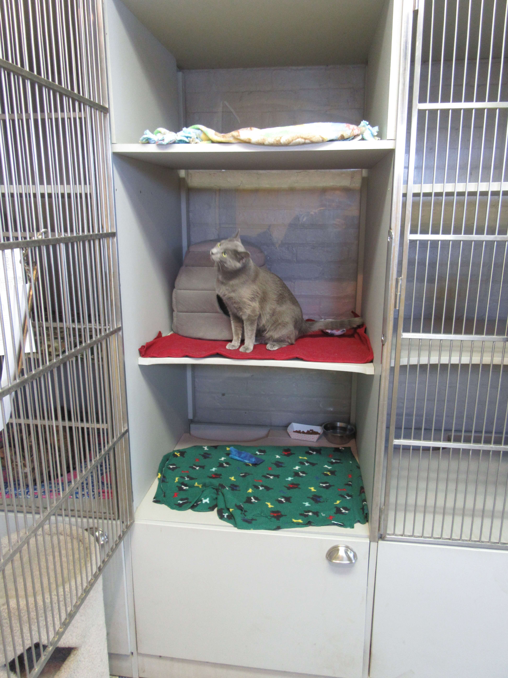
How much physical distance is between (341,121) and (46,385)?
1.42 m

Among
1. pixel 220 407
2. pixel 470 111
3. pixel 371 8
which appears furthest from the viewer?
pixel 220 407

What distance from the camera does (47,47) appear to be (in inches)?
43.1

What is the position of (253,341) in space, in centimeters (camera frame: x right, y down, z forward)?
(0, 1, 167)

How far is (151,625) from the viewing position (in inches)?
60.8

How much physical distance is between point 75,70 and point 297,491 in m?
1.38

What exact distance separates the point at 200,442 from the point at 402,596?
37.3 inches

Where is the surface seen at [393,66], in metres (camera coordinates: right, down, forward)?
(0.35, -0.69, 1.22)

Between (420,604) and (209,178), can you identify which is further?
(209,178)

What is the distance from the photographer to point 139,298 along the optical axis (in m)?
1.56

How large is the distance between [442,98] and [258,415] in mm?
1436

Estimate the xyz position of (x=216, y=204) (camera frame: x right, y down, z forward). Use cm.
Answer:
(-15, -55, 198)

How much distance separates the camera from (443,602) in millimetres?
1406

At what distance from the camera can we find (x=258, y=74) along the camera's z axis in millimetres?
1873

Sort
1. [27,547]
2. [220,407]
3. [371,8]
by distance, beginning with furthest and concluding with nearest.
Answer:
[220,407] → [371,8] → [27,547]

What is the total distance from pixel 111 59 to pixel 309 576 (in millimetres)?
1558

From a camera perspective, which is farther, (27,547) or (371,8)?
(371,8)

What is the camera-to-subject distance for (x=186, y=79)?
1.91m

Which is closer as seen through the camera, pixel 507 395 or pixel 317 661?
pixel 317 661

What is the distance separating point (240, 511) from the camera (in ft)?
4.99

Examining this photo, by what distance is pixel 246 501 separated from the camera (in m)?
1.59

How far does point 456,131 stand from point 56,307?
1532 millimetres

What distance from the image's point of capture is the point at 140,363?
154 centimetres
